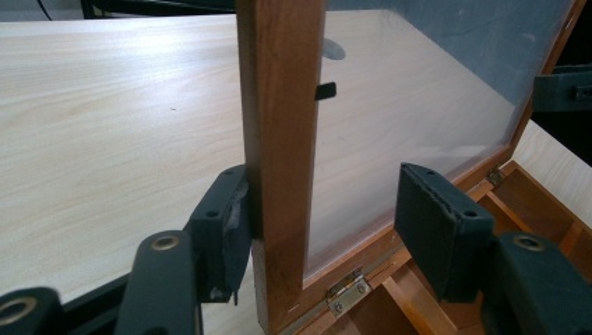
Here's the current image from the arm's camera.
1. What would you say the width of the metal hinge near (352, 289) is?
0.011 m
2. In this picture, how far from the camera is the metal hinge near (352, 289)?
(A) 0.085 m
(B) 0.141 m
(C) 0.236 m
B
